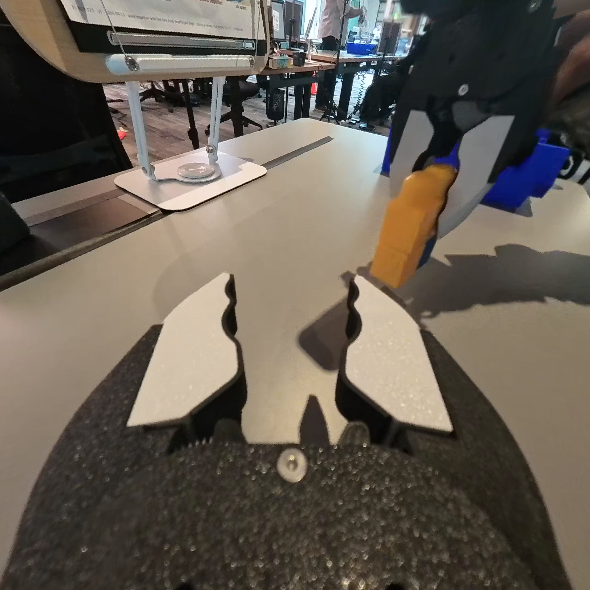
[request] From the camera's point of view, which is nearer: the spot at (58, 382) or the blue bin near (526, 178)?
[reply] Between the spot at (58, 382) and the blue bin near (526, 178), the one more in the foreground is the spot at (58, 382).
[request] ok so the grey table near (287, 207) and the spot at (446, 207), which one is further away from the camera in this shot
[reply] Of the grey table near (287, 207) and the spot at (446, 207), the more remote from the camera is the grey table near (287, 207).
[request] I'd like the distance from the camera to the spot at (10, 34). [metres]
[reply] The distance between the lens and the spot at (10, 34) is 0.665 metres.
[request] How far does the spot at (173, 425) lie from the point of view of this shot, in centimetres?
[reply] The spot at (173, 425) lies at roughly 6.0 centimetres from the camera.
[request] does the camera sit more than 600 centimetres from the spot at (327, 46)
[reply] No
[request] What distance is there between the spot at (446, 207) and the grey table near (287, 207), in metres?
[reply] Measured point to point, the spot at (446, 207) and the grey table near (287, 207) are 0.244 metres apart.
